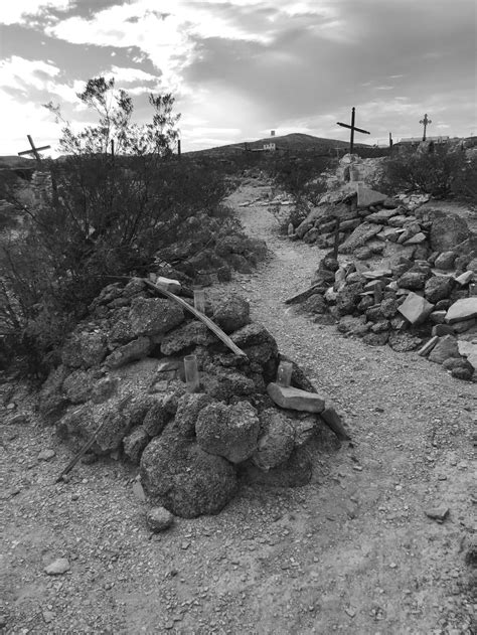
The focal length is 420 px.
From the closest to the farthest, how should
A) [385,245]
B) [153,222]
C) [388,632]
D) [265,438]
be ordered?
1. [388,632]
2. [265,438]
3. [153,222]
4. [385,245]

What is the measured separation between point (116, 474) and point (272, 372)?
79.8 inches

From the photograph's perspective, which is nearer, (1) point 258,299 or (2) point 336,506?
(2) point 336,506

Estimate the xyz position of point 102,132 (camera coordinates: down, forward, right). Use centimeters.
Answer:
(-347, 780, -256)

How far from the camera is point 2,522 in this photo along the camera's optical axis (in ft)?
12.1

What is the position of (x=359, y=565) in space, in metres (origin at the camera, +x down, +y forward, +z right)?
(1.88, 3.16, 0.92)

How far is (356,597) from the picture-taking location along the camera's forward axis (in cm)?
294

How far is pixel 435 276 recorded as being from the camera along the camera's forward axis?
744 cm

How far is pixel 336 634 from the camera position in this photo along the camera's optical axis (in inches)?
107

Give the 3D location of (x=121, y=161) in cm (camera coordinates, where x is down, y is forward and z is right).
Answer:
(-296, 790, -223)

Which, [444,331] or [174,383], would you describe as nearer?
[174,383]

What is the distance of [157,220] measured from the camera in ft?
27.9

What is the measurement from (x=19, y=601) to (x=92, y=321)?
358 cm

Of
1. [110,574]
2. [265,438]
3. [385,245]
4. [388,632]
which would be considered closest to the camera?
[388,632]

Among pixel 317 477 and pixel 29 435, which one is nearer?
pixel 317 477

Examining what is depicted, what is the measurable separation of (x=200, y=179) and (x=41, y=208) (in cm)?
400

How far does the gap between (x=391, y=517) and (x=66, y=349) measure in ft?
13.9

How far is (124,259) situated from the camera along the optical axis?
299 inches

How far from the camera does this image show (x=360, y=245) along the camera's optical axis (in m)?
11.0

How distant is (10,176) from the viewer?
436 inches

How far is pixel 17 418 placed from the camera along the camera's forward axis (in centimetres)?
505

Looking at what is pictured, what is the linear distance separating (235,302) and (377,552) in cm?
314

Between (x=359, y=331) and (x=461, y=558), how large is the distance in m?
4.20
